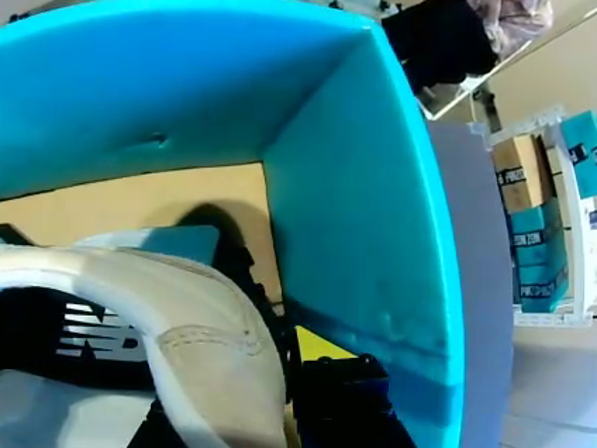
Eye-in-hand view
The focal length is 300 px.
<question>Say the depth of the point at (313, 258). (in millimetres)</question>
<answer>around 149 mm</answer>
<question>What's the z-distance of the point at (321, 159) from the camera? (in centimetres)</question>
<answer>around 12.6 cm</answer>
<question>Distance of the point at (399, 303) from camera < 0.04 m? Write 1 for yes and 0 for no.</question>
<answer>0</answer>
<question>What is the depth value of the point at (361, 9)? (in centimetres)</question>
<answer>around 144.5 cm</answer>
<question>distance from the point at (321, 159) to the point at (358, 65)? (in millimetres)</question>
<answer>around 46 mm</answer>
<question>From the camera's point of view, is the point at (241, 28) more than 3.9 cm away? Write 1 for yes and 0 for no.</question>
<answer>1</answer>
